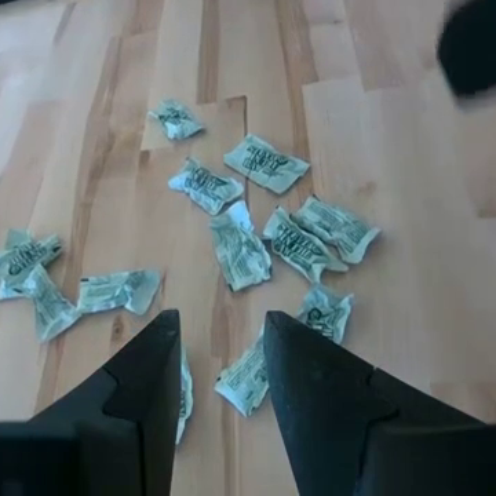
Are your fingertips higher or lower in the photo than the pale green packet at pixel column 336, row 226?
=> lower
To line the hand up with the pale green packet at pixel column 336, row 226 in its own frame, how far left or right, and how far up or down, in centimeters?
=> right: 8.2 centimeters / down: 2.2 centimeters
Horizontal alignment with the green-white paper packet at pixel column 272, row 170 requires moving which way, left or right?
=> right
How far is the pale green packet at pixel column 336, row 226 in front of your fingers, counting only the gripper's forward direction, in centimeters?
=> 16.1 centimeters
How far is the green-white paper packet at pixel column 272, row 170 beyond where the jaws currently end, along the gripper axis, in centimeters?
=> 21.3 centimeters
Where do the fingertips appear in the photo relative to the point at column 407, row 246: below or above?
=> below
